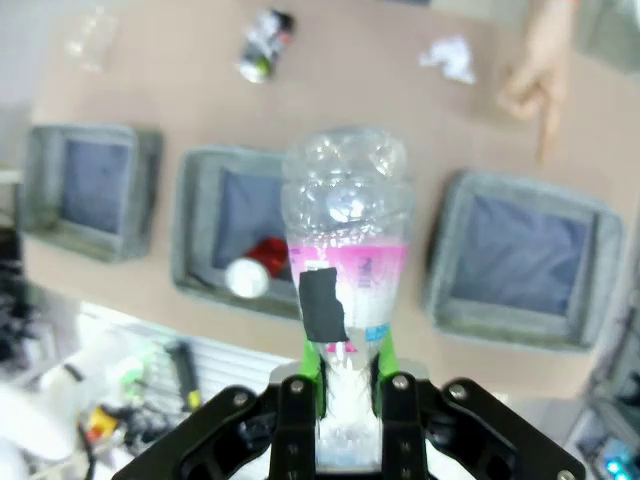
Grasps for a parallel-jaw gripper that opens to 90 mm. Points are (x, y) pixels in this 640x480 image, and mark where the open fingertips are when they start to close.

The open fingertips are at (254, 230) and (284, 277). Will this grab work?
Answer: No

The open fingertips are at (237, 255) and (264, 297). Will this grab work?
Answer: Yes

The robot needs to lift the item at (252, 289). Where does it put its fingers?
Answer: [[239, 251], [270, 296]]

